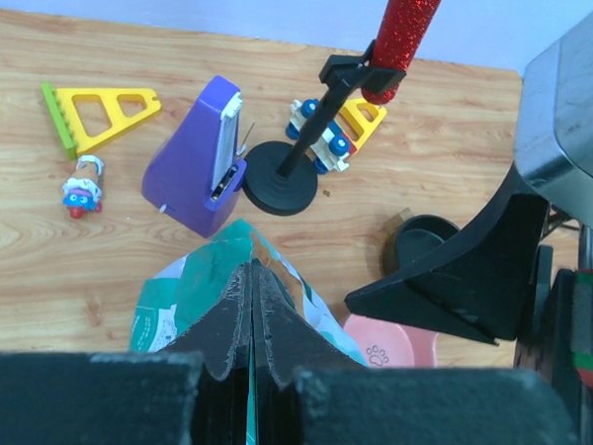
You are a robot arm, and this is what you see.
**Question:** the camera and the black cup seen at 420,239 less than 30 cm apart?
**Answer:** no

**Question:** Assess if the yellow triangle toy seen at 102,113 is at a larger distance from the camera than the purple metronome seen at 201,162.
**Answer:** yes

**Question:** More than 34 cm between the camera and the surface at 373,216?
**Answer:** yes

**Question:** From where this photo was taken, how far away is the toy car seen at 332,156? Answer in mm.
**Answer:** 598

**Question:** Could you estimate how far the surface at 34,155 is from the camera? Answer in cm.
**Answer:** 48.6

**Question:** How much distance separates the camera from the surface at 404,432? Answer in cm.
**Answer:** 3.2

